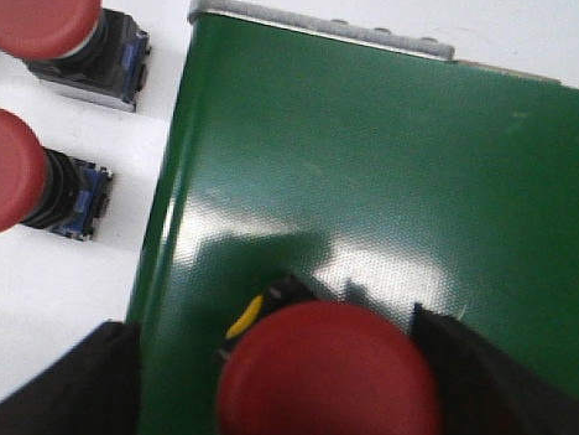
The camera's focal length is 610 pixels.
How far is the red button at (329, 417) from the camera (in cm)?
10.5
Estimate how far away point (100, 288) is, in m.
0.245
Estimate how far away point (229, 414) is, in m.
0.103
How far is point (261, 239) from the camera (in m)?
0.178
